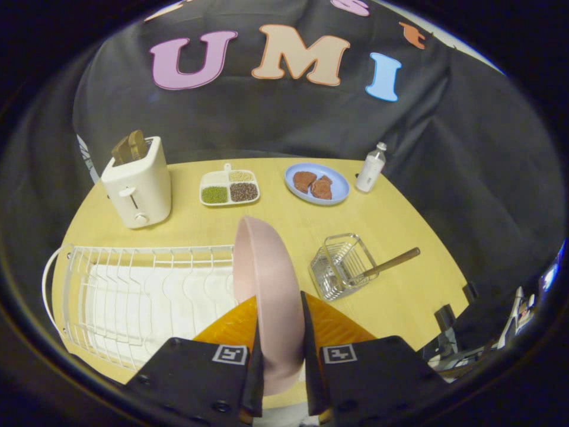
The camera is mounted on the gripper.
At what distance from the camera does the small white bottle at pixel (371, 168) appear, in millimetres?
About 560 mm
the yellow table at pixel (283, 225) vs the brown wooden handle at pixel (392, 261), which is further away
The yellow table
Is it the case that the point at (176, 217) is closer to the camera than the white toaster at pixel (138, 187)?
No
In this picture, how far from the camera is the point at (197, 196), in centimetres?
About 48.9 cm
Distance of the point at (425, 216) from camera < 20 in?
No
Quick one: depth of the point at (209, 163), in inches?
About 24.3 in
